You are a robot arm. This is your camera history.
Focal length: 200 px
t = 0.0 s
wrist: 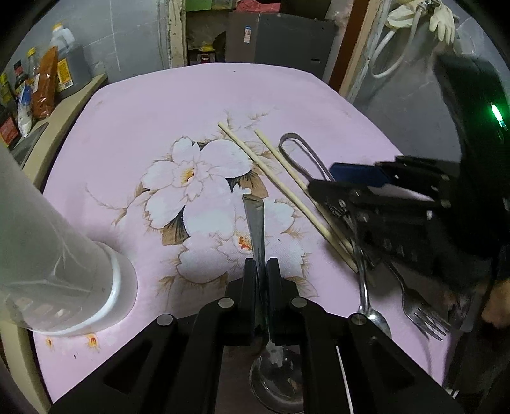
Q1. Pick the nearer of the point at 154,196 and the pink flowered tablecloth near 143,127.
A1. the point at 154,196

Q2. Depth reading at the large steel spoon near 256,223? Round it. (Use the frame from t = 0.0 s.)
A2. around 14cm

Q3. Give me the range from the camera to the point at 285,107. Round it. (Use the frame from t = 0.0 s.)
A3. around 23cm

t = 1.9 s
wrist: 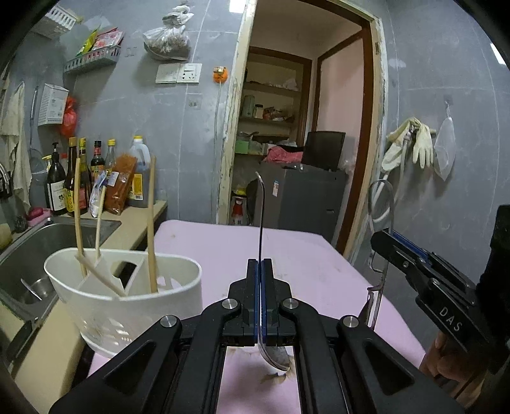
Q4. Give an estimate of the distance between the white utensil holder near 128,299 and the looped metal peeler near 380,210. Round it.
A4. around 108cm

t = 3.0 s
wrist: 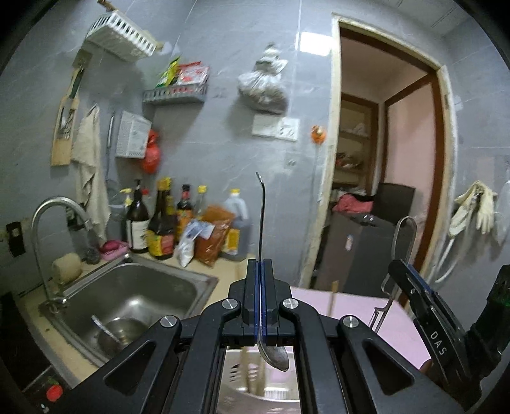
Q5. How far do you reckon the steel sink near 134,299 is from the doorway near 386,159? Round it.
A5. around 216cm

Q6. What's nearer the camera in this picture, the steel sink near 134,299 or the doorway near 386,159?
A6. the steel sink

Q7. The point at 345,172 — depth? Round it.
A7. around 188cm

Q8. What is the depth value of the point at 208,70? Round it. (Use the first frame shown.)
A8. around 27cm

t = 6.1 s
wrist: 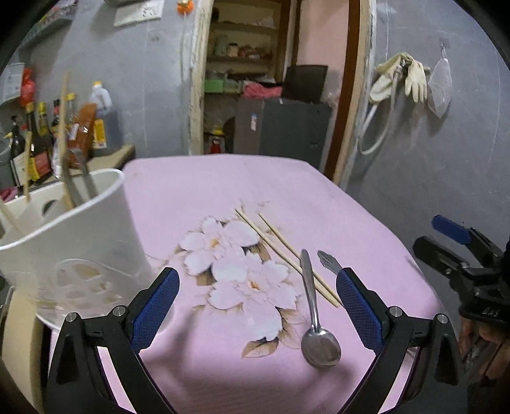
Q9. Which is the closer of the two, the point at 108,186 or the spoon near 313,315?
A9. the point at 108,186

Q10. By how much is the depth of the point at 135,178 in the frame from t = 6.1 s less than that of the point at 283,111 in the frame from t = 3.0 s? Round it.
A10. 31cm

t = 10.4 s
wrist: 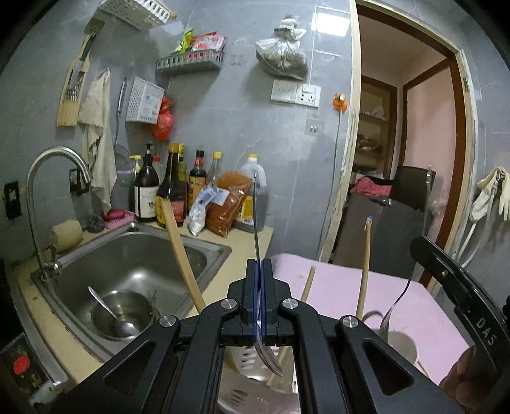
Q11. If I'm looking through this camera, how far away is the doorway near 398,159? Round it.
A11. around 148cm

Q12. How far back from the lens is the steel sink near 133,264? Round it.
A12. around 50cm

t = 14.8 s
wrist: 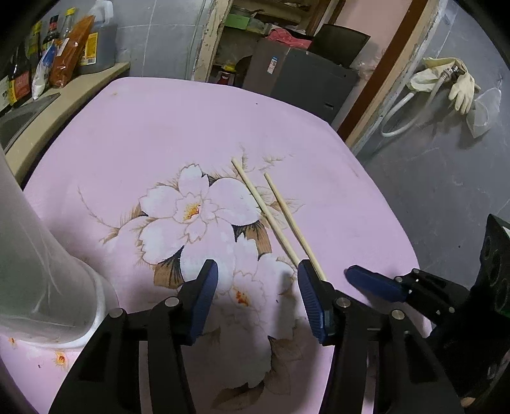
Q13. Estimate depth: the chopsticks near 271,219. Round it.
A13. around 17cm

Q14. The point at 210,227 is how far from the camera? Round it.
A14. around 14cm

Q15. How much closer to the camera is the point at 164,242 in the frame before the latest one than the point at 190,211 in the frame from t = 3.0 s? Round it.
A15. 21cm

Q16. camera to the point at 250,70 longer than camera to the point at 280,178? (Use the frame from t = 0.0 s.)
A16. yes

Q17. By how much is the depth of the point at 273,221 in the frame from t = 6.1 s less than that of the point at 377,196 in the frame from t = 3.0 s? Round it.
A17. 120cm

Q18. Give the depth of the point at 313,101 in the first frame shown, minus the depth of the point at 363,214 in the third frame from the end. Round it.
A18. -6cm

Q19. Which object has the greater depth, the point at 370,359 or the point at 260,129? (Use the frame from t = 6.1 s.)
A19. the point at 260,129

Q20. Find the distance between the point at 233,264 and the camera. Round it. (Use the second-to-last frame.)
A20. around 45cm

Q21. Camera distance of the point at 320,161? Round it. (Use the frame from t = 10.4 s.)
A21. around 64cm

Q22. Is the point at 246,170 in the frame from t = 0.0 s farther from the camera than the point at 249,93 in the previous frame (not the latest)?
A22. no

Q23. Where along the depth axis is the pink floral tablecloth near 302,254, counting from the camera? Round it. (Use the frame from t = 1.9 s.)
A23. around 46cm

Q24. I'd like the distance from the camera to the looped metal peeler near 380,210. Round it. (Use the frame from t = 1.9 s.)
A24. around 88cm

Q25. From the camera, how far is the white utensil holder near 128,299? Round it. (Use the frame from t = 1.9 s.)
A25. around 12cm

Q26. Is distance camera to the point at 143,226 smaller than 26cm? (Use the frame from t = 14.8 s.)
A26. yes

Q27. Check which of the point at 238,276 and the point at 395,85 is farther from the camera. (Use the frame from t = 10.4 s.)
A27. the point at 395,85

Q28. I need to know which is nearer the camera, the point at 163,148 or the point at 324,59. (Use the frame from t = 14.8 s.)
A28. the point at 163,148

